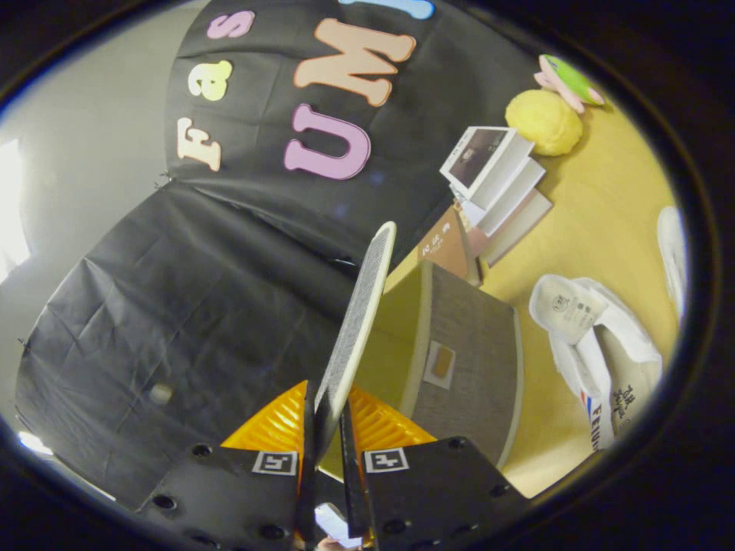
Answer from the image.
**Locate any box and estimate the distance from the camera (mm).**
<466, 367>, 192 millimeters

**Tell me the distance from the camera to pixel <308, 357>.**
~858 millimeters

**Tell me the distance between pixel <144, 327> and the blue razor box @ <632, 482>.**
No blue razor box in view, so I can't say.

